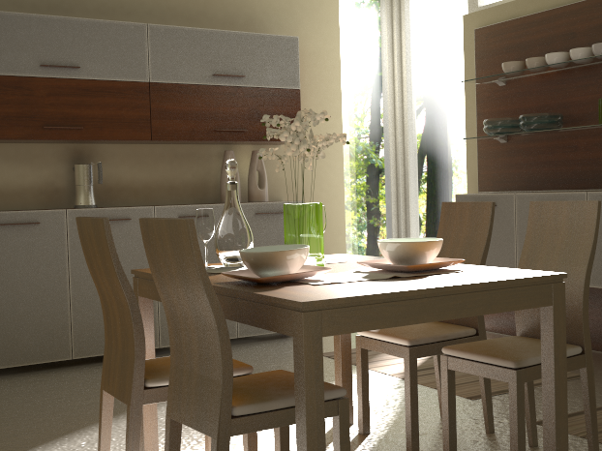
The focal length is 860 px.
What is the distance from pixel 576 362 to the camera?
314 cm

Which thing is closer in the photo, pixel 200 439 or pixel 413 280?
pixel 413 280

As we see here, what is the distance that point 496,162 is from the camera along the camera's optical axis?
20.2ft

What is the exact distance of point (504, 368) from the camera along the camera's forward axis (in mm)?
2990

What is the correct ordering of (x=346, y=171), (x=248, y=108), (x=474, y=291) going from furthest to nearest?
(x=346, y=171), (x=248, y=108), (x=474, y=291)

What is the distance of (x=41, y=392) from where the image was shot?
496 centimetres

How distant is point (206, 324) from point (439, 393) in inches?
71.7

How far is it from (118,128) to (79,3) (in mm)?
944

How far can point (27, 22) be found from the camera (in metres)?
5.49

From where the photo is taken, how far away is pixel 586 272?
3.16 m

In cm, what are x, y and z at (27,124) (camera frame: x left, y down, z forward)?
(170, -63, 550)

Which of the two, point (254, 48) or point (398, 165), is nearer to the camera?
point (254, 48)

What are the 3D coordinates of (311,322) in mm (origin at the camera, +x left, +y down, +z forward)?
(-28, 261, 2307)

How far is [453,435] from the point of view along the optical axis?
3272 millimetres

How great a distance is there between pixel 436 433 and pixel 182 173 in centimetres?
324

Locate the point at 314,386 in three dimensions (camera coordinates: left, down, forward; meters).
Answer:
(-0.04, 0.43, 2.31)

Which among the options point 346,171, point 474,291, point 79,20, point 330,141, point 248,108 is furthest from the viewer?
point 346,171

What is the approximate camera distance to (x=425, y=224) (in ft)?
23.6

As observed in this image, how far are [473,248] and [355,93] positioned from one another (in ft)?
12.1

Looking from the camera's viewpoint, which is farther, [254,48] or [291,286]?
[254,48]

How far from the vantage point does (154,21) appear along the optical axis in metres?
6.24

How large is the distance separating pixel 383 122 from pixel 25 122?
10.0 ft

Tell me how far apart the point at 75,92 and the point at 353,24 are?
2.57 metres
